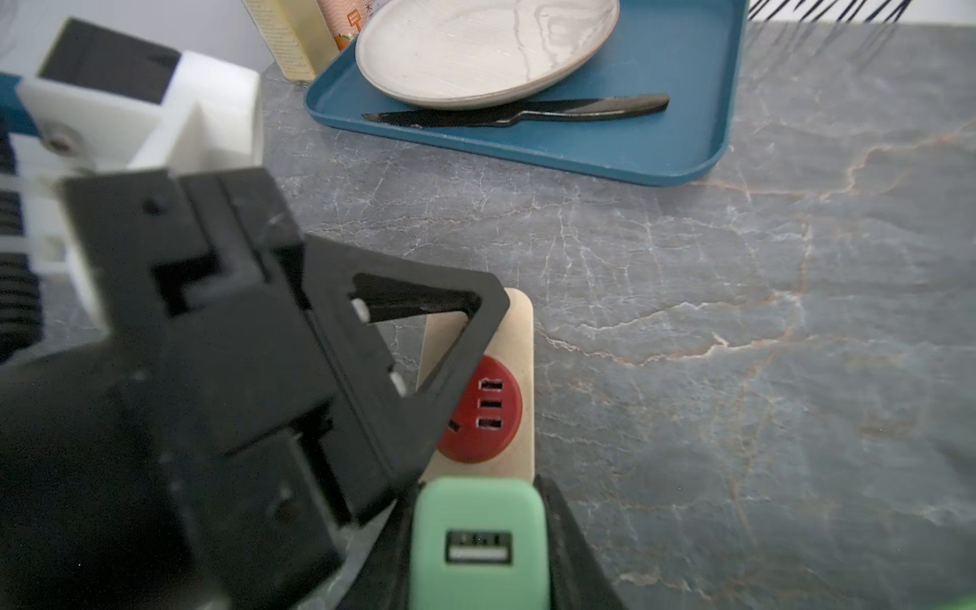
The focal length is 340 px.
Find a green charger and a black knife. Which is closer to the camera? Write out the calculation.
Green charger: pixel (479, 547), depth ≈ 6.8 cm
Black knife: pixel (628, 107), depth ≈ 22.1 cm
Depths: 6.8 < 22.1
Closer: green charger
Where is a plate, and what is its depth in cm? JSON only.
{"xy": [445, 54], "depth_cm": 27.9}
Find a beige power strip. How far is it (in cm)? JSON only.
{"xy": [510, 348], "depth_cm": 13.6}
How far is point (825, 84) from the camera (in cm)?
21.7
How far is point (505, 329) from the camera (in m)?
0.140
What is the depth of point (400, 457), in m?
0.076
